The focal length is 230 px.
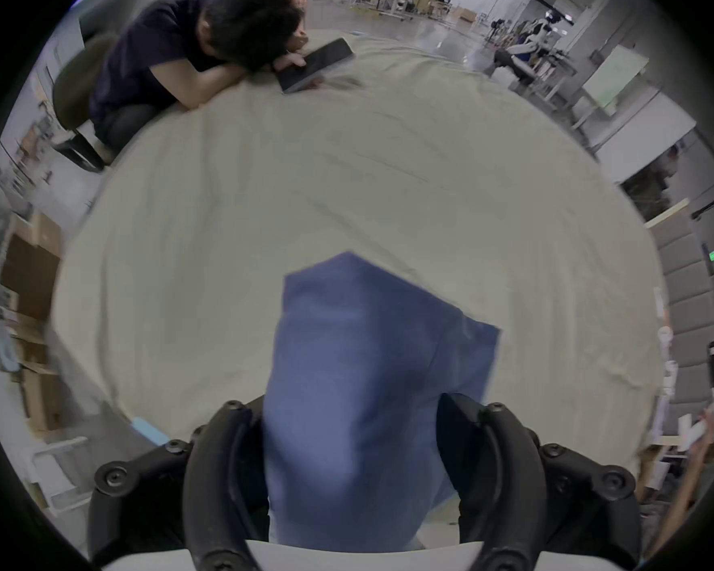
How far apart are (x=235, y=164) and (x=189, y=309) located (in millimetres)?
218

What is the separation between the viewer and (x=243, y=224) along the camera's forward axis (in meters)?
0.27

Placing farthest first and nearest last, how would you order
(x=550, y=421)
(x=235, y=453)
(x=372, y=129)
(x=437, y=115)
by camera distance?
(x=437, y=115) > (x=372, y=129) > (x=550, y=421) > (x=235, y=453)

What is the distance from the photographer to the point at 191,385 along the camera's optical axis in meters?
0.22

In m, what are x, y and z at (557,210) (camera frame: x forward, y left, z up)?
(0.352, -0.426, 0.167)

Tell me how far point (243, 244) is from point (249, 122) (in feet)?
0.84

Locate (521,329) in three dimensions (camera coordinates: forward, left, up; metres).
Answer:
(0.261, -0.227, -0.060)

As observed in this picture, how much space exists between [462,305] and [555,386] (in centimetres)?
22.0

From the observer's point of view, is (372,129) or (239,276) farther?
(372,129)

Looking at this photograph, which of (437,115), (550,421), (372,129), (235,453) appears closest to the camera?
(235,453)

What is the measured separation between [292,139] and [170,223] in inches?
9.01

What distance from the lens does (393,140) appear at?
33.2 cm

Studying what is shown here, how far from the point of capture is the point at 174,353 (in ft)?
0.73

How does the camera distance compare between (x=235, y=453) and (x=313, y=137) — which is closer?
(x=235, y=453)

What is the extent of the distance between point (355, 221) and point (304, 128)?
20.8 cm

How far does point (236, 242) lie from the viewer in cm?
26.1

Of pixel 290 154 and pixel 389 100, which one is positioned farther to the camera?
pixel 389 100

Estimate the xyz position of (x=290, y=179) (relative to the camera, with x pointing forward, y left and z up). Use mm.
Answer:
(286, 91, 145)

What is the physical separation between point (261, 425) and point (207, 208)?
0.31 metres

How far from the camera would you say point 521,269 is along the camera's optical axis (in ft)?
0.95

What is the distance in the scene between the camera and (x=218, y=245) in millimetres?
262

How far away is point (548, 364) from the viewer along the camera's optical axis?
0.25m

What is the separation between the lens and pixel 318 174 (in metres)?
0.29
